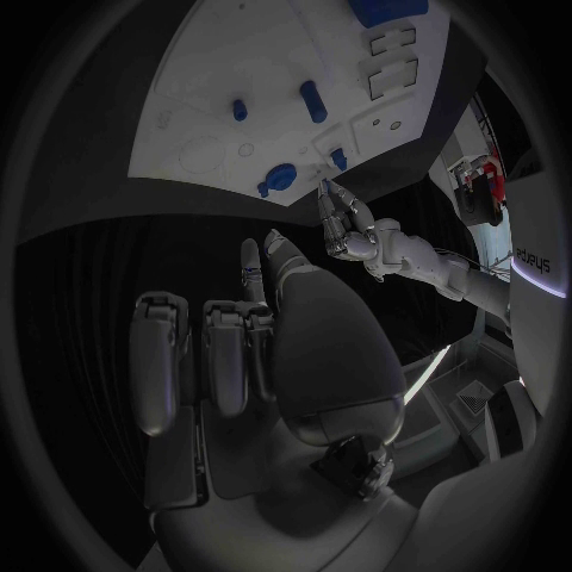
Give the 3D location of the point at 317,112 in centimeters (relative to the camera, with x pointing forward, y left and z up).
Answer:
(11.4, -3.2, 12.9)

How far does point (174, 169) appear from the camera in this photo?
0.548 feet

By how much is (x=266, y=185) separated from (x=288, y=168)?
0.05 meters

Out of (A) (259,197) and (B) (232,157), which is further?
(A) (259,197)

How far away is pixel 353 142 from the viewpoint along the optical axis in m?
0.23

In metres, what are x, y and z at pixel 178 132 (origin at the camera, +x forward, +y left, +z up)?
(0.121, 0.113, 0.132)

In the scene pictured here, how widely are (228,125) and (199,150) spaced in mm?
47

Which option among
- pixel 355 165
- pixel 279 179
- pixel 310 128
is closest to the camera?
pixel 310 128

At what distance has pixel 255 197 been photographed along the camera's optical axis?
0.34m

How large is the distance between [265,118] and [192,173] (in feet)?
0.40

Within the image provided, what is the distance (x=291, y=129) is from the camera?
175mm

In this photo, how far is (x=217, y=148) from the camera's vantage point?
17.0cm

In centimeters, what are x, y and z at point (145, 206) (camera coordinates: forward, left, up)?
(19.6, 22.6, 10.5)

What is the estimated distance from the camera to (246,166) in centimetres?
22.7

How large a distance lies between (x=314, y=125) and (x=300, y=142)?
0.112ft

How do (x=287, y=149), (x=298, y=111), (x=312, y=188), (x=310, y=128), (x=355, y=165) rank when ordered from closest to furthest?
(x=298, y=111) < (x=310, y=128) < (x=287, y=149) < (x=355, y=165) < (x=312, y=188)

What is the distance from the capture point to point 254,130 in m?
0.16

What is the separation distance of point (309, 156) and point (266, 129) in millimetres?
120

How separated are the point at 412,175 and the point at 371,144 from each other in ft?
1.37

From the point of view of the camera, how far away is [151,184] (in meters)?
0.17

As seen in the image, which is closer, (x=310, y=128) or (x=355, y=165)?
(x=310, y=128)

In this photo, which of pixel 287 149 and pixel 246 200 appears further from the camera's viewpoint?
pixel 246 200

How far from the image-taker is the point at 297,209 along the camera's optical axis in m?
0.52
